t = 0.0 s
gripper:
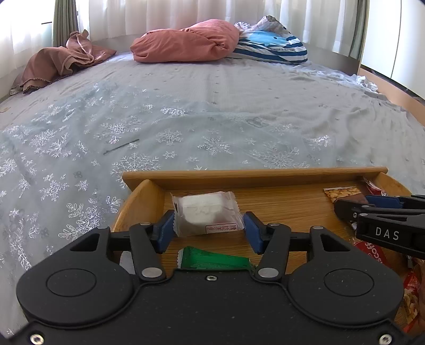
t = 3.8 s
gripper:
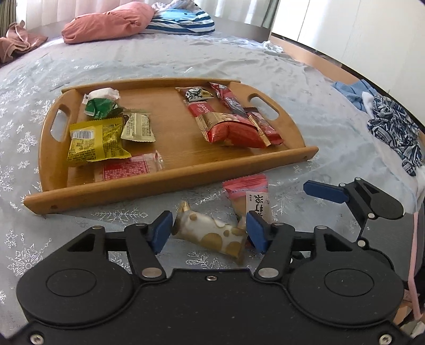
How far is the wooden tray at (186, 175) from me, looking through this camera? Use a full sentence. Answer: The camera is separated from the wooden tray at (186, 175) by 18.4 centimeters.
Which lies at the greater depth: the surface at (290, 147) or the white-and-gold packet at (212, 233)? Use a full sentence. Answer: Comparing the white-and-gold packet at (212, 233) and the surface at (290, 147), the more distant object is the surface at (290, 147).
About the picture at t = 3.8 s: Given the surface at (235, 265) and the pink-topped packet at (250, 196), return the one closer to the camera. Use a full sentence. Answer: For the surface at (235, 265) versus the pink-topped packet at (250, 196), closer to the camera is the surface at (235, 265).
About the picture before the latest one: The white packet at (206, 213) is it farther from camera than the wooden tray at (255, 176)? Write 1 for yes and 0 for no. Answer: 0
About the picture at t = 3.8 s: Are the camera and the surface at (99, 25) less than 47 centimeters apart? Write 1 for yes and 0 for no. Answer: 0
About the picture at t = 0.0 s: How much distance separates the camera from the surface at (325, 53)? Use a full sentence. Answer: The distance between the lens and the surface at (325, 53) is 118.5 centimeters.
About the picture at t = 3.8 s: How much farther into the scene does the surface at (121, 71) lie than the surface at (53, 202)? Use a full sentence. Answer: Relative to the camera, the surface at (121, 71) is deeper than the surface at (53, 202) by 26.8 centimeters.
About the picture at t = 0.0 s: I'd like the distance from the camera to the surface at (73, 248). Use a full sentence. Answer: The estimated depth of the surface at (73, 248) from the camera is 6.7 centimeters.
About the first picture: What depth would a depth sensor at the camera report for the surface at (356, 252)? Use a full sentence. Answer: The picture puts the surface at (356, 252) at a depth of 6.1 centimeters.
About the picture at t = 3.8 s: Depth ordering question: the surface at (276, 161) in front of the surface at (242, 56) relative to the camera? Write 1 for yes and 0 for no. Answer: 1
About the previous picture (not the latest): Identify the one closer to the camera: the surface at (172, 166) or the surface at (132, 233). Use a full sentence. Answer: Comparing the surface at (172, 166) and the surface at (132, 233), the smaller distance from the camera belongs to the surface at (132, 233).
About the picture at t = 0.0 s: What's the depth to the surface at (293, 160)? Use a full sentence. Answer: The distance between the lens and the surface at (293, 160) is 25.4 centimeters.
